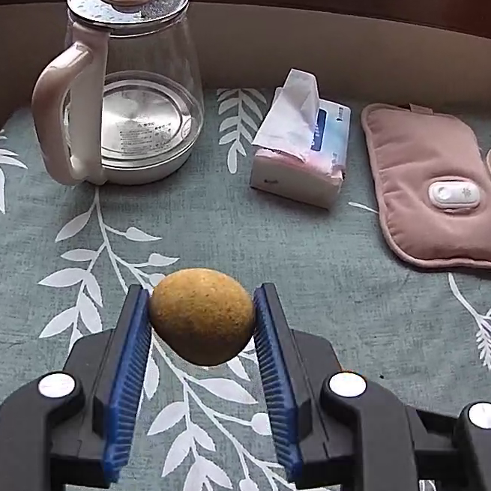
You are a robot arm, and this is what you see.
To grab the tissue pack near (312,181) from the side while staying clear of the small tan-green round fruit near (199,309), approach from its left or right side, camera's view? right
If the tissue pack were knocked directly away from the small tan-green round fruit near (199,309), would it slide toward the right or left edge of the picture? right
Suppose you list the objects from nearest to farthest relative to the camera. Is the small tan-green round fruit near (199,309) listed later than the tissue pack? no
Sweeping upward from the bottom border of the picture, would the small tan-green round fruit near (199,309) be reached after the tissue pack? no
